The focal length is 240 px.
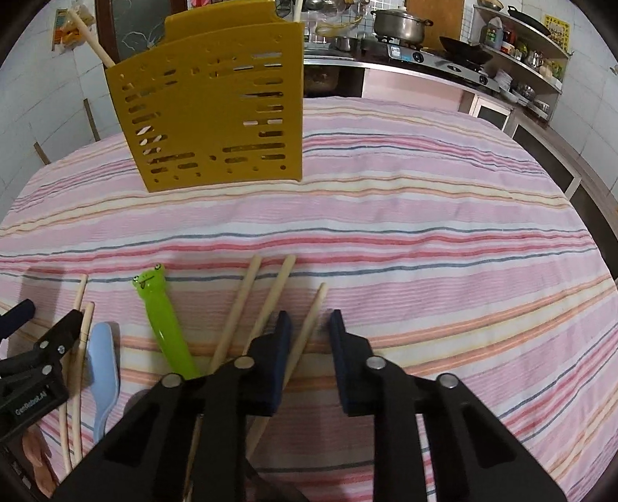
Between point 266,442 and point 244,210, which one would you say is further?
point 244,210

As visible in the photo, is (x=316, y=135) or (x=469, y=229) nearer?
(x=469, y=229)

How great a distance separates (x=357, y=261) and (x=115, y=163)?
322mm

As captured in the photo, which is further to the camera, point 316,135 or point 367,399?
point 316,135

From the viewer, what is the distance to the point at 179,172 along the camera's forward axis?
0.183 meters

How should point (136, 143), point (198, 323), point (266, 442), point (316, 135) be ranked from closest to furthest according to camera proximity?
1. point (266, 442)
2. point (198, 323)
3. point (136, 143)
4. point (316, 135)

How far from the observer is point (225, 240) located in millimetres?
154

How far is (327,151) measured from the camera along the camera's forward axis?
0.225 m

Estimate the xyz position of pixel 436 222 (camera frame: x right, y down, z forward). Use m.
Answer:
(0.099, -0.023, 0.169)

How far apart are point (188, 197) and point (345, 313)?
6.11 inches

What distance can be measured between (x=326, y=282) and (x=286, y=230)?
0.152 feet

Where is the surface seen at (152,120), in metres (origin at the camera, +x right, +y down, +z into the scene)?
(-0.122, -0.103, 0.140)

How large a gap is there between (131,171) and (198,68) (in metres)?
0.166

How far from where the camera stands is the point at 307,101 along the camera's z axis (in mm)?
304

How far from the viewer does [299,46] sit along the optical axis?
0.377 ft

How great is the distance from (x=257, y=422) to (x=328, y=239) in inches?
4.56

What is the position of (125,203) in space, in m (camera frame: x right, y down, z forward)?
(-0.178, -0.047, 0.182)

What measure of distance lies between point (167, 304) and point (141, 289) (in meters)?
0.020

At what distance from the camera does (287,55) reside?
11.9cm

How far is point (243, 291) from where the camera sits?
0.436 feet

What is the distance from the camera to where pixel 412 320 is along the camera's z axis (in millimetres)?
124

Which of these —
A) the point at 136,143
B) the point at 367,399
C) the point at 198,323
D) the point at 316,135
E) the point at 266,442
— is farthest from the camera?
the point at 316,135

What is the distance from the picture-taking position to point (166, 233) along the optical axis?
0.158 metres
